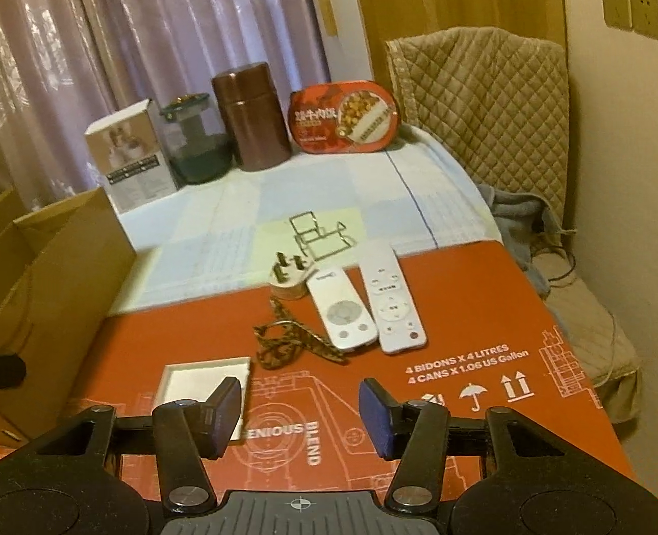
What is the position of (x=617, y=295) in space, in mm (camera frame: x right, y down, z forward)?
(702, 52, 728)

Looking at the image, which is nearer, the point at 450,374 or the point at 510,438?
the point at 510,438

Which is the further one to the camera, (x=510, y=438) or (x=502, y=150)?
(x=502, y=150)

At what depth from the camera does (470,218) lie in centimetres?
45.8

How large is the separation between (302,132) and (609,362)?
2.436ft

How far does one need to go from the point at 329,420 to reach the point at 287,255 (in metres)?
0.234

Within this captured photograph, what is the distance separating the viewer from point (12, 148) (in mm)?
1338

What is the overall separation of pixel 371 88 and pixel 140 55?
46.53 inches

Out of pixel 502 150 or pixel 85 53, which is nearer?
pixel 502 150

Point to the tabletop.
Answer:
(478, 410)

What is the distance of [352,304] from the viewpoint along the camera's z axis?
0.358 meters

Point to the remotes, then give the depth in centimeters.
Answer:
(344, 309), 35.5 centimeters

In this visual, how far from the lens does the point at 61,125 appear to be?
135.6 cm

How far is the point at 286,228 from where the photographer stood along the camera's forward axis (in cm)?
51.3

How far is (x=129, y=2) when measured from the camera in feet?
3.594

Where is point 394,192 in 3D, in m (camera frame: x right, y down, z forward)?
(0.095, -0.108, 0.538)

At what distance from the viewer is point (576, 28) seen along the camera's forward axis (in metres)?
0.613

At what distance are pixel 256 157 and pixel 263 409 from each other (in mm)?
508

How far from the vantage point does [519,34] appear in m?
0.662
